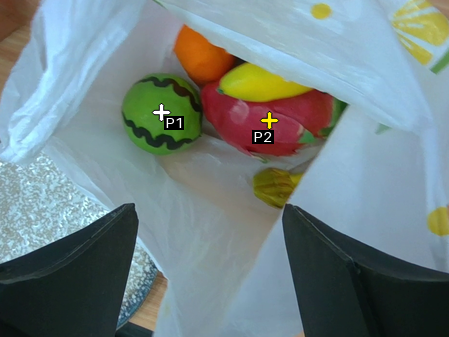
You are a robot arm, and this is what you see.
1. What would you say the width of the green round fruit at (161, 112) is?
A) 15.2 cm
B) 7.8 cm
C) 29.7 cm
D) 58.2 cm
B) 7.8 cm
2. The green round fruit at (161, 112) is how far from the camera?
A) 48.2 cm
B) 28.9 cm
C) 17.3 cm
B) 28.9 cm
